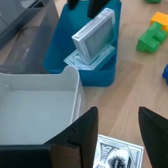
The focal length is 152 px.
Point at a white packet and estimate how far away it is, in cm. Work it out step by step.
Location: (94, 39)
Endpoints: (78, 52), (115, 21)
Size in pixels = √((115 - 78)² + (52 - 21)²) = 48 px
Physical size ≈ 9.3 cm
Distance = focal length × physical size / size in pixels = 152 × 9.3 / 48 = 29.5 cm
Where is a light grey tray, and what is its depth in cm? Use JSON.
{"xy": [13, 107], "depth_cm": 30.0}
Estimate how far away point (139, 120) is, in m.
0.100
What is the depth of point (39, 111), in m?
0.289
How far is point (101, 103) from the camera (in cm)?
28.3
